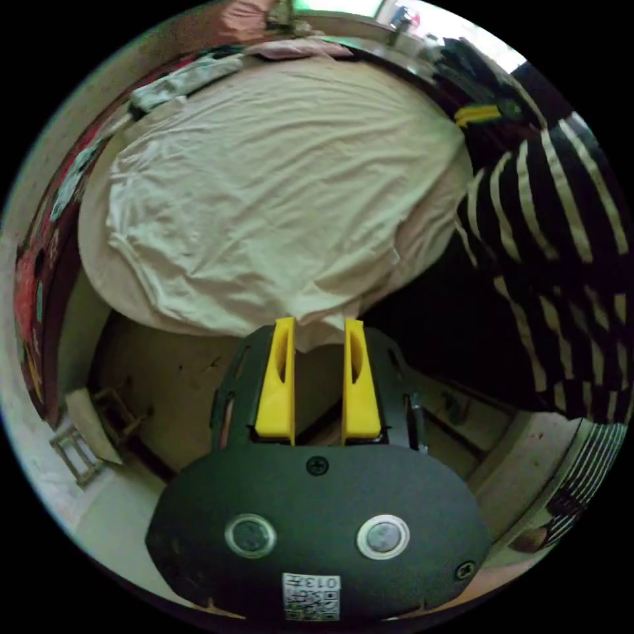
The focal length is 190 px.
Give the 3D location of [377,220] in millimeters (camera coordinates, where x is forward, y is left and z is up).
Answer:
(223, -78, 136)

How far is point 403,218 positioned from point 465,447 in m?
0.54

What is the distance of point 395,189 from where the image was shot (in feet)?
0.74

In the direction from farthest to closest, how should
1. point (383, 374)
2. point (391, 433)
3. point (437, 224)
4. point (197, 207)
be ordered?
point (437, 224) → point (197, 207) → point (383, 374) → point (391, 433)

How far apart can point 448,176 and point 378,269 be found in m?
0.27

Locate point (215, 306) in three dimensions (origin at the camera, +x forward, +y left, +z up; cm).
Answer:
(20.1, 12.5, 1.7)

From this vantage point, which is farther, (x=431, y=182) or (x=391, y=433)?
(x=431, y=182)

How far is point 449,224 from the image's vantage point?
0.24m

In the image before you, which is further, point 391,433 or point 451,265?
point 451,265

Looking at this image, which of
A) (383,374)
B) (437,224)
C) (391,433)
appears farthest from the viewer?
(437,224)

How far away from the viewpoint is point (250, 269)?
207 mm

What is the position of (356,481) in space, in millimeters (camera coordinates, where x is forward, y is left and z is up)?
(40, -10, -46)

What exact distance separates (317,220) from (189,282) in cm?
17.8

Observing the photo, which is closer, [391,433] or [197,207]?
[391,433]

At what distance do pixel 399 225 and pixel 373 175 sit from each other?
88 mm

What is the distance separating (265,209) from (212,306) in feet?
0.45

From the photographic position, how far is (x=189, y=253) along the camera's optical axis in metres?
0.19

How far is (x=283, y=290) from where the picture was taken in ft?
0.70

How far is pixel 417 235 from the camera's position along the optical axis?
23.1 centimetres

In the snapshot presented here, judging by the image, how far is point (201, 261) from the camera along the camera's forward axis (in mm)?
194

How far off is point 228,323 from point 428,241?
0.30m

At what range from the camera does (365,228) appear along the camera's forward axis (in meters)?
0.22

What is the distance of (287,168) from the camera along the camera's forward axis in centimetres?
20.0
